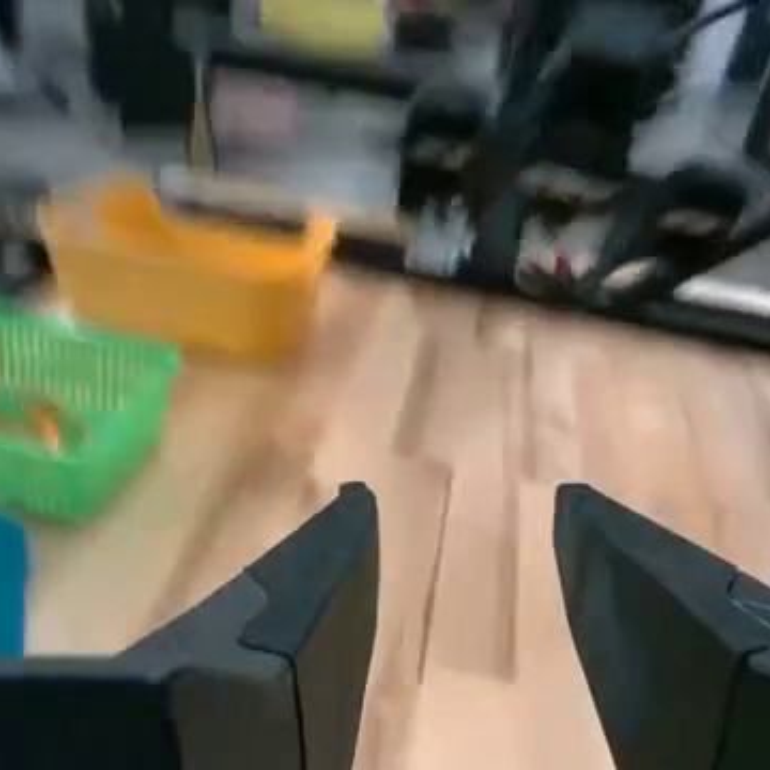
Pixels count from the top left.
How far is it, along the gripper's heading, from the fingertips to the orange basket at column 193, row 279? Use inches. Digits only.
14.8

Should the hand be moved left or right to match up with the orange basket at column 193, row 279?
left

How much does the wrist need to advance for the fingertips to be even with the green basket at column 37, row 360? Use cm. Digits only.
31.1

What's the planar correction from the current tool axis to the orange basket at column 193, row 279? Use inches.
left by 6.2 and down by 1.4

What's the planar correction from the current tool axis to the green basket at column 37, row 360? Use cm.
left by 24.0 and down by 7.2

